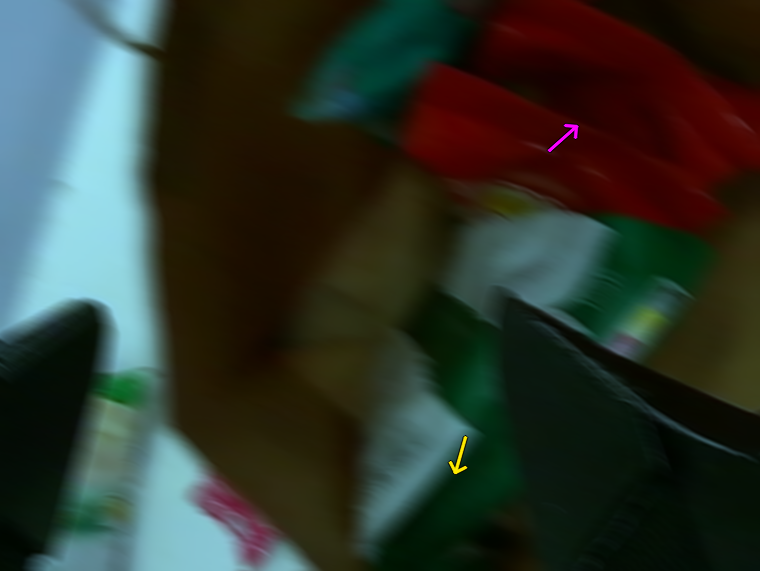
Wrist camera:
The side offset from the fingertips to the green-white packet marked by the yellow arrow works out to 2.1 in to the right.
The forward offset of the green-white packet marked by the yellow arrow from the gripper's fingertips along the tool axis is 0.7 in.
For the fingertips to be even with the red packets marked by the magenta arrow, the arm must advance 5.3 in.
